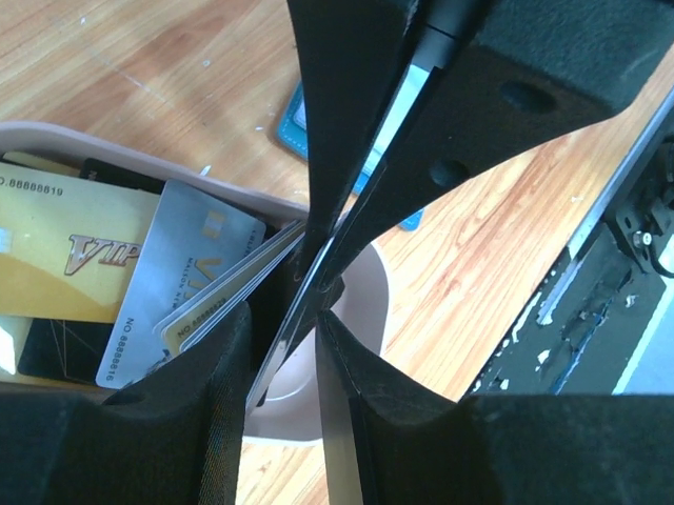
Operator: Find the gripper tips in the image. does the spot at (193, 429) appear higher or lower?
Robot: lower
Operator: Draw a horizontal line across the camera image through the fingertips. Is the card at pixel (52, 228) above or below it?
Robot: above
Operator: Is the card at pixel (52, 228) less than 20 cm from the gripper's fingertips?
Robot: yes
